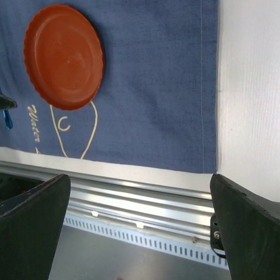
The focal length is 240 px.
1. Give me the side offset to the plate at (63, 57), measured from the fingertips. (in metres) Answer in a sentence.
Measured sideways from the fingers, the position of the plate at (63, 57) is 0.142 m to the left.
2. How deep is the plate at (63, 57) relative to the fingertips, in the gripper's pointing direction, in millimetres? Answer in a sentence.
The forward distance from the fingertips along the gripper's axis to the plate at (63, 57) is 319 mm.
